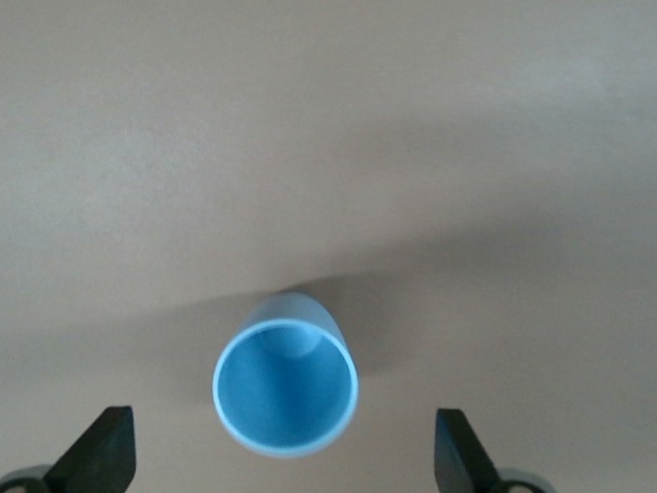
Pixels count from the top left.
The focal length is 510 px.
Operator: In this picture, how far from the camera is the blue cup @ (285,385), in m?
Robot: roughly 0.340 m
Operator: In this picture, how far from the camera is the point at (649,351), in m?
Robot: roughly 0.377 m
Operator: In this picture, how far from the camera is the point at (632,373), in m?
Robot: roughly 0.380 m
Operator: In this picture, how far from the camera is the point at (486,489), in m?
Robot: roughly 0.113 m
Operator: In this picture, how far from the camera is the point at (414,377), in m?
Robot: roughly 0.372 m
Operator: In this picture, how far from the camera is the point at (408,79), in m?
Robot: roughly 0.336 m
